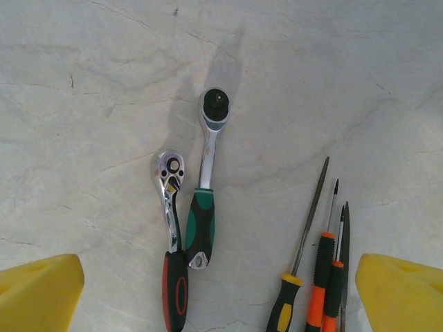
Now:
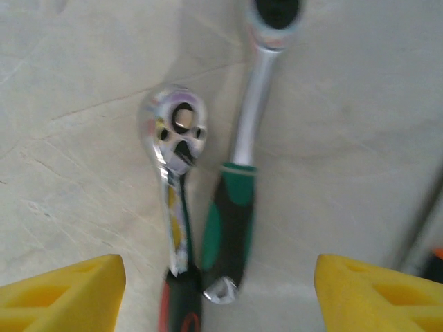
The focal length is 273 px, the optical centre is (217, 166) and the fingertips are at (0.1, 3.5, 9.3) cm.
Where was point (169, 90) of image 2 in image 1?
[166, 152]
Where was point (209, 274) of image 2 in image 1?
[190, 251]
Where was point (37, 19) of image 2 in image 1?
[96, 120]
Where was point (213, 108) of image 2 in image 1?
[189, 160]
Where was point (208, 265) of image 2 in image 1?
[189, 245]
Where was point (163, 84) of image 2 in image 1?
[161, 149]
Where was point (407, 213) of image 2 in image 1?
[302, 212]
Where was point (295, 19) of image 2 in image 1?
[226, 116]
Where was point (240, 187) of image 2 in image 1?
[205, 199]
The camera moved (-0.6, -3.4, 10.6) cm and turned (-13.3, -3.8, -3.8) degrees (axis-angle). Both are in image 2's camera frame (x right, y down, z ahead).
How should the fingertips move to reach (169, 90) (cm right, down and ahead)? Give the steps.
Same point in image 1: (166, 152)
Lens distortion: small, but there's too little parallax to triangulate reliably
Estimated depth: about 11.0 cm
Right of the camera = (x - centre x) * depth / focal length = (169 - 217) * 11.0 / 273 = -1.9 cm
Down from the camera = (y - centre y) * depth / focal length = (90 - 166) * 11.0 / 273 = -3.1 cm
Offset = (right, down, depth) - fingertips = (-1.9, -3.1, 11.0) - (0.1, 3.5, 9.3) = (-2.0, -6.6, 1.7) cm
Between the fingers? no
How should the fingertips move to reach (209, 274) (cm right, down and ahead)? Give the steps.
Same point in image 1: (190, 251)
Lens distortion: small
Without the rotation = (190, 251) rotated by (13.3, 3.8, 3.8) degrees = (206, 184)
Disparity in y = 184 - 274 = -90 px
Pixels from centre = 184 - 166 = 18 px
Depth = (focal length * move down - pixels from centre * move ahead) / disparity = (273 * (-3.4) - 18 * 10.6) / (-90) = (-928.2 - 190.8) / (-90) = -1119 / (-90) = 12.4 cm
Right of the camera = (x - centre x) * depth / focal length = (209 - 217) * 12.4 / 273 = -0.4 cm
Down from the camera = (y - centre y) * depth / focal length = (274 - 166) * 12.4 / 273 = 4.9 cm
Offset = (right, down, depth) - fingertips = (-0.4, 4.9, 12.4) - (0.1, 3.5, 9.3) = (-0.5, 1.4, 3.1) cm
Between the fingers? no
